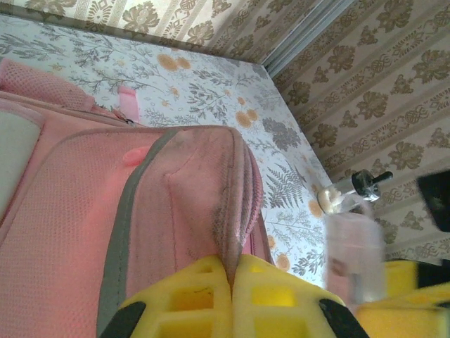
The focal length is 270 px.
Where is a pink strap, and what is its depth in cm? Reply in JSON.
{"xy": [127, 95], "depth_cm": 39.7}
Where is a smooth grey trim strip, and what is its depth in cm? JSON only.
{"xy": [311, 33], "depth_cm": 70.3}
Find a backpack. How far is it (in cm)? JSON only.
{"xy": [72, 193], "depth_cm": 20.1}
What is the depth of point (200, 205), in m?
0.108
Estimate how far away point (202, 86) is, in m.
0.530
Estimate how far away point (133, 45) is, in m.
0.461
